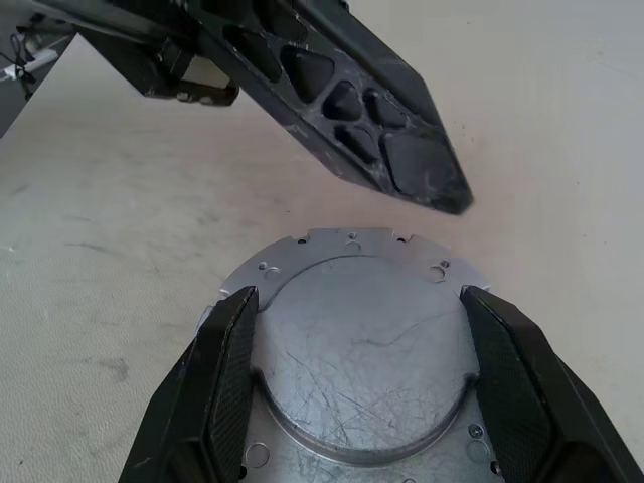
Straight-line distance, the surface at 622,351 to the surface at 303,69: 4.8 inches.
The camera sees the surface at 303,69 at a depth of 3.2 inches.
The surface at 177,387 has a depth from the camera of 2.7 inches.
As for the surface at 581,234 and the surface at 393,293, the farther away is the surface at 581,234.
